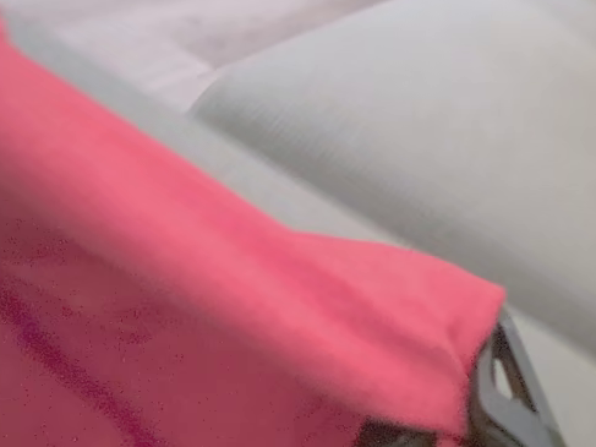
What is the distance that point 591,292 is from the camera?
55.6cm

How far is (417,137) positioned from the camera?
63.4 cm

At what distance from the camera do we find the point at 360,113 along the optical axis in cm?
63.9

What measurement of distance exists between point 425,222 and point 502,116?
0.816 ft

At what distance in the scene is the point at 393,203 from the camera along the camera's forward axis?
1.914ft

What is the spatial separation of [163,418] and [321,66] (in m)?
0.522

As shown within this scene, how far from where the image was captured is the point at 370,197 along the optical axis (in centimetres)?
58.8

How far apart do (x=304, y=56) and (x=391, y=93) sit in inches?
4.02

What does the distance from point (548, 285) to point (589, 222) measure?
129 millimetres

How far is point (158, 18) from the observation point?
144.4 cm

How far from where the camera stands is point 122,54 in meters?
1.276

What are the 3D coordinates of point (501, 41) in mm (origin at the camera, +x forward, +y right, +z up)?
(1003, 340, 313)

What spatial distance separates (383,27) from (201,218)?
783 millimetres

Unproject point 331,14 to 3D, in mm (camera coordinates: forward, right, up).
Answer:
(1869, 104, 617)

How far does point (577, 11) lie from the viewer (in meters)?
1.573

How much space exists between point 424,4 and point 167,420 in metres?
0.934

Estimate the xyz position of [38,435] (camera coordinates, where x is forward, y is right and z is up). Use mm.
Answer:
(230, -88, -74)

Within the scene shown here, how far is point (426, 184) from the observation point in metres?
0.592
